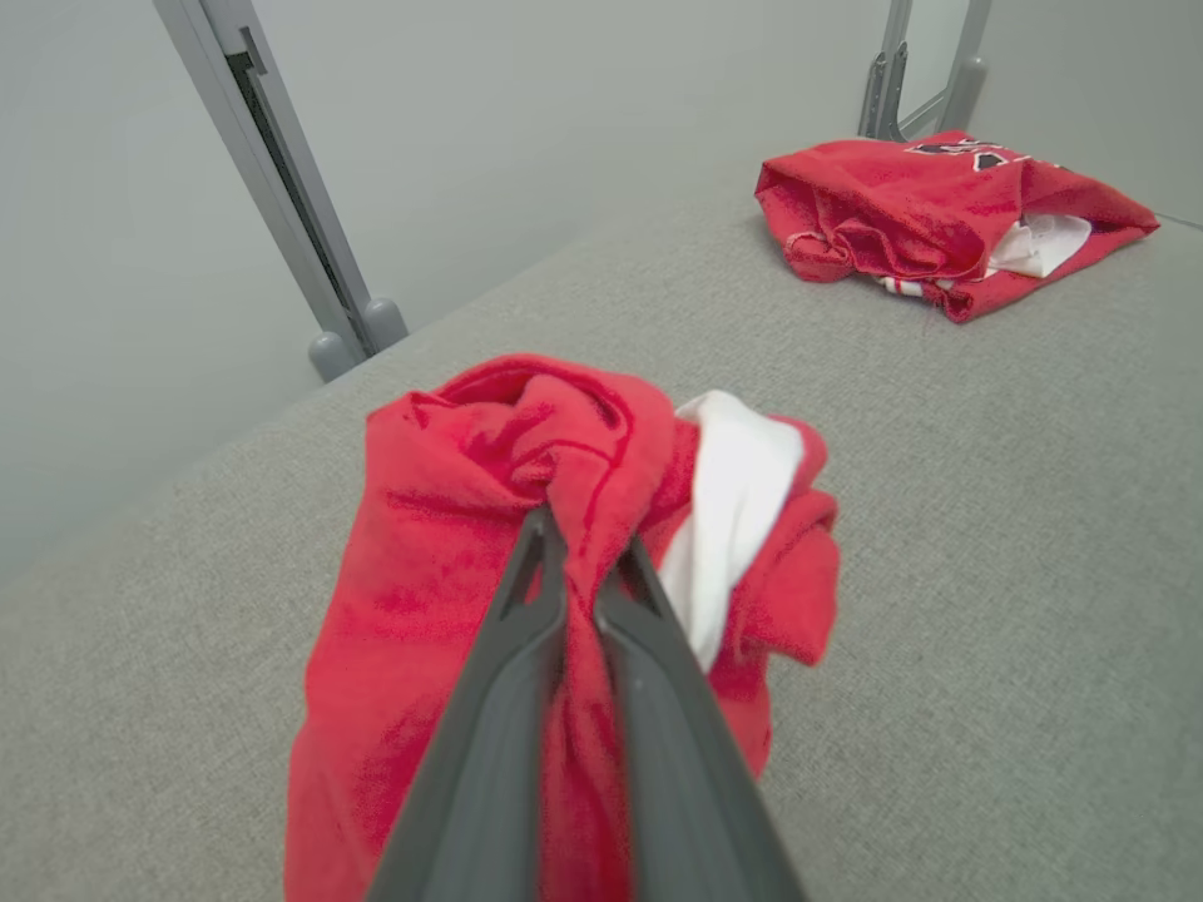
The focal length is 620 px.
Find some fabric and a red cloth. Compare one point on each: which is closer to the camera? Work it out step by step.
Fabric: pixel (1074, 724), depth: about 21.1 cm
Red cloth: pixel (879, 208), depth: about 35.3 cm
Comparison: 21.1 < 35.3
Closer to the camera: fabric
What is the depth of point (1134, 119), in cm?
81.6
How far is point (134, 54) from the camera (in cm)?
42.6
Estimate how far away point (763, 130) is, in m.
0.928
